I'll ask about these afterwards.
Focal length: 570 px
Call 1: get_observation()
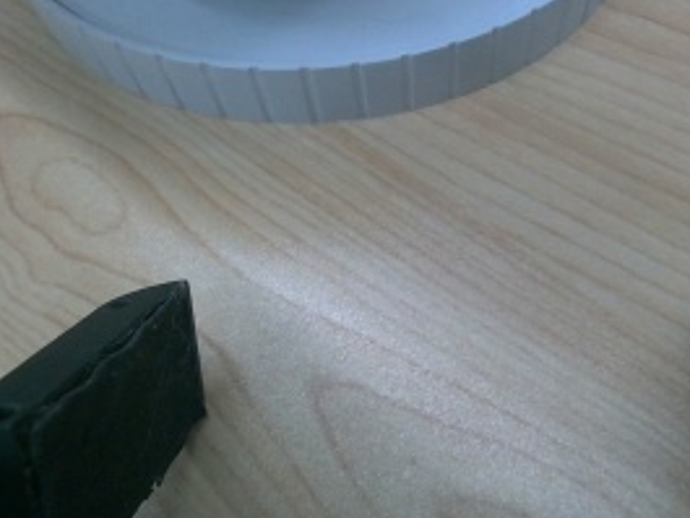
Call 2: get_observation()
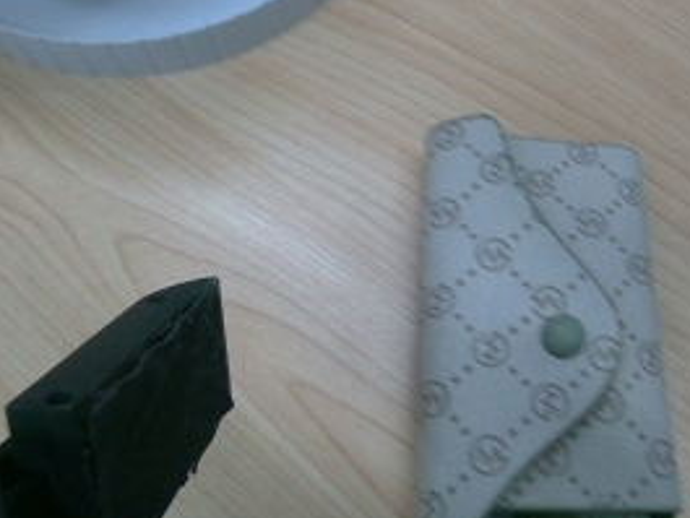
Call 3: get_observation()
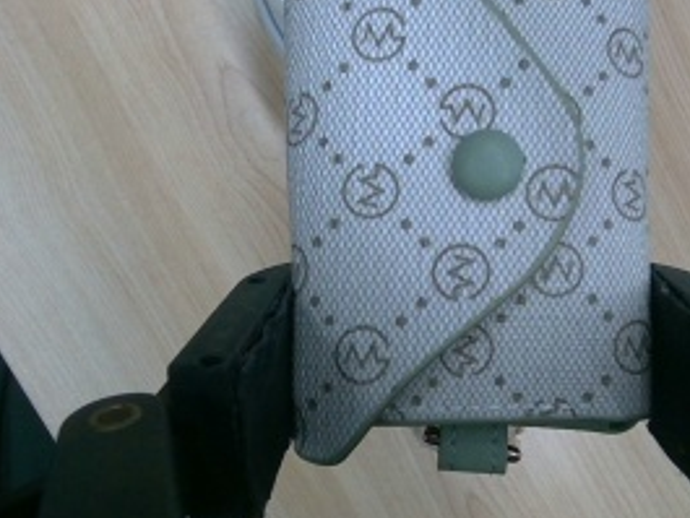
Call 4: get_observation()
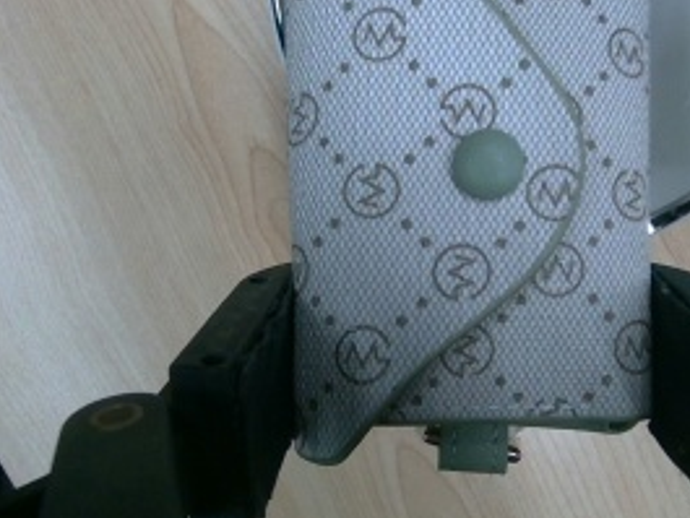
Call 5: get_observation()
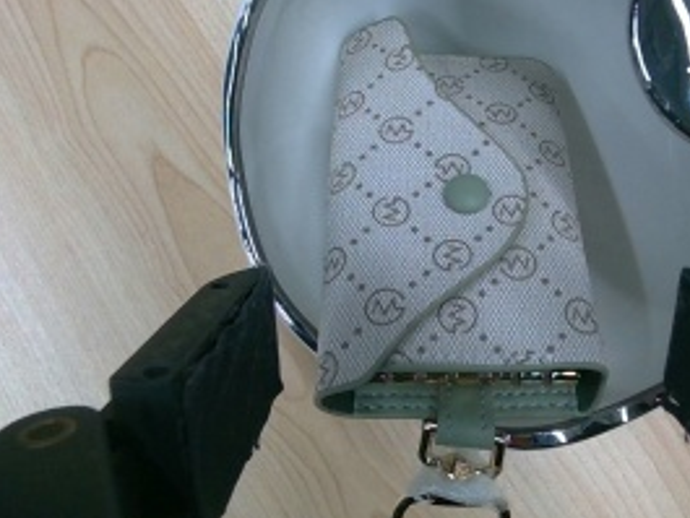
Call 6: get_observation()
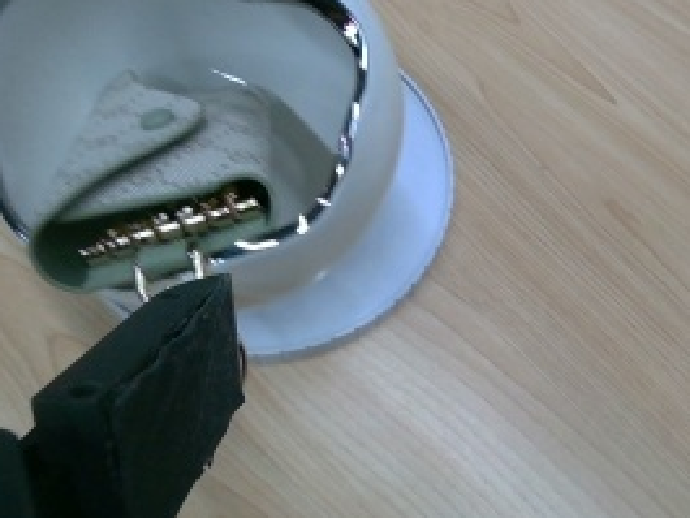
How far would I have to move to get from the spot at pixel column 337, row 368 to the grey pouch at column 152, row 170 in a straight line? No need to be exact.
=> 11 cm
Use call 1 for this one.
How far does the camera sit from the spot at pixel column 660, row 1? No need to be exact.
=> 13 cm
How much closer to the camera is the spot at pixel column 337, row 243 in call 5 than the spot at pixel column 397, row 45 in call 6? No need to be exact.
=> 17 cm
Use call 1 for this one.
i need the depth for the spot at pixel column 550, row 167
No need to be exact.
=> 11 cm
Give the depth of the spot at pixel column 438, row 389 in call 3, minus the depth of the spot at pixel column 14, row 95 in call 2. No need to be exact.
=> -11 cm
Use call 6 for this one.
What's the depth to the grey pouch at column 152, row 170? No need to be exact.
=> 16 cm
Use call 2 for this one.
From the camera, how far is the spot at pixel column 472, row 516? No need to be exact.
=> 12 cm
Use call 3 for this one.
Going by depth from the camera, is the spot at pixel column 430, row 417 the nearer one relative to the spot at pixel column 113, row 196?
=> yes
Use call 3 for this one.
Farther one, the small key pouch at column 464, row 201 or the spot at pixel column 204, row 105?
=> the spot at pixel column 204, row 105
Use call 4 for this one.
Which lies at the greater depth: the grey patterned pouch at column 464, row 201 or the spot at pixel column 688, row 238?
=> the spot at pixel column 688, row 238
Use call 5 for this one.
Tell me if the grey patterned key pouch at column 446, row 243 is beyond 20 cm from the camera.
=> no
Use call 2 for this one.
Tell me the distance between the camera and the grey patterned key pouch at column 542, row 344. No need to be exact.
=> 13 cm
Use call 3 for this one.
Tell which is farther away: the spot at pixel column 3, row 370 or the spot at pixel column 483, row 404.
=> the spot at pixel column 3, row 370
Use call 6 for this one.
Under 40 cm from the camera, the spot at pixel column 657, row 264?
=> yes
